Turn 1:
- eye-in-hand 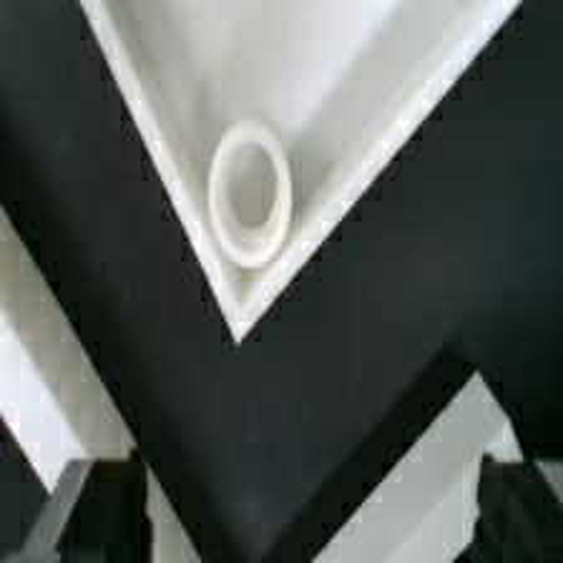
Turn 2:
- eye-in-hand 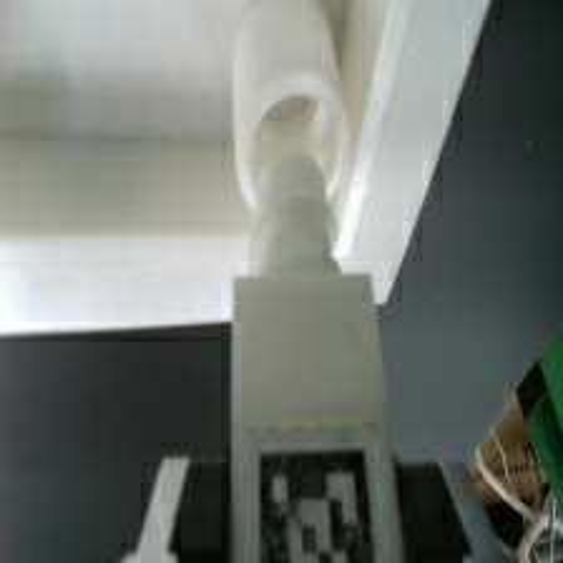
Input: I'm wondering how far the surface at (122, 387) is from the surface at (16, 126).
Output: 10.1 centimeters
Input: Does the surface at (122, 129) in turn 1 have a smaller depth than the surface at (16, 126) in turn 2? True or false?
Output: False
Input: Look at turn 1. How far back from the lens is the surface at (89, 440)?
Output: 16.9 centimeters
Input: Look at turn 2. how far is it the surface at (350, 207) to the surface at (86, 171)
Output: 8.4 centimeters
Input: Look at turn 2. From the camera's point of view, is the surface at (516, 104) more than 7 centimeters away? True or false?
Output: True
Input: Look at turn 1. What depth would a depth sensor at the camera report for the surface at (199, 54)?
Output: 16.7 centimeters
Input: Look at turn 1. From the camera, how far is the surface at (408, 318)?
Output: 19.4 centimeters
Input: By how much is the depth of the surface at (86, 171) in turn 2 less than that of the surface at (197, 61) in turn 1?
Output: 4.2 centimeters
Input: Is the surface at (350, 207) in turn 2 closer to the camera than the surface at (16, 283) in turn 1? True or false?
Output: True
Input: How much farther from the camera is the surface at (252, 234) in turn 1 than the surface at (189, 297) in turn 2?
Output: 3.3 centimeters
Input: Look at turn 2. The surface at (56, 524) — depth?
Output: 26.8 centimeters
